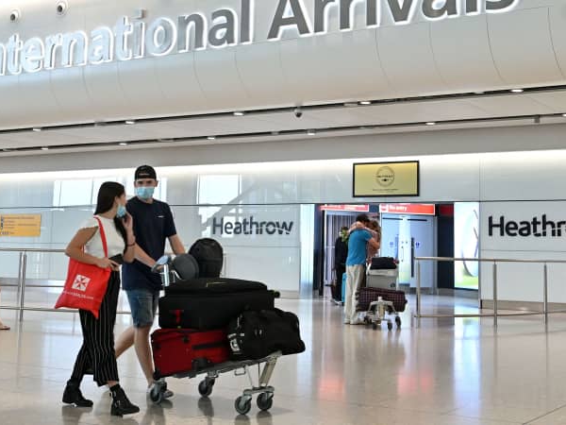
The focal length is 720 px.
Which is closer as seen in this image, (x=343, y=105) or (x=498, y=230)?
(x=343, y=105)

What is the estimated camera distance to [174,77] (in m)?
11.7

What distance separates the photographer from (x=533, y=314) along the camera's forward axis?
1228 cm

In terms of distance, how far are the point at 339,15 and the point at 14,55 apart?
644cm

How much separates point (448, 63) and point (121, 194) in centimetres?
658

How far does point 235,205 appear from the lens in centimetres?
1748

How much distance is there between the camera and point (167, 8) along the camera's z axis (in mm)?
11835

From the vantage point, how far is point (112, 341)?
14.5 ft

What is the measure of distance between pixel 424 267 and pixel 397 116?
29.3ft

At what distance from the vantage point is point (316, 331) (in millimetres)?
9261

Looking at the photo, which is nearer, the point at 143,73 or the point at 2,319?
the point at 2,319

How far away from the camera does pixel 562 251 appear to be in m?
14.3

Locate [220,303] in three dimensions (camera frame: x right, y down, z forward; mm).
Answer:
(-375, 544, 4304)

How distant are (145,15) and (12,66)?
3.05 metres

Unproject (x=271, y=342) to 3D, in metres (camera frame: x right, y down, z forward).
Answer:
(-0.07, 0.76, 4.23)

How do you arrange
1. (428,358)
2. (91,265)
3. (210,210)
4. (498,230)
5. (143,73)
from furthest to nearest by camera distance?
1. (210,210)
2. (498,230)
3. (143,73)
4. (428,358)
5. (91,265)

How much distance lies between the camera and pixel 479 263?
1516cm

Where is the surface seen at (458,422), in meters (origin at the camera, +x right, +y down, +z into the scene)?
(1.00, 1.20, 4.16)

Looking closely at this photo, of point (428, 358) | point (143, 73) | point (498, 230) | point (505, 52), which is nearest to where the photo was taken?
point (428, 358)

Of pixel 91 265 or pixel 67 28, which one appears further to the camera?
pixel 67 28

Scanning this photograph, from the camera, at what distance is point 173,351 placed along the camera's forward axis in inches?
169

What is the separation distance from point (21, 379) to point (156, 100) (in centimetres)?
756

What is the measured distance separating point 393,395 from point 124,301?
9.87 metres
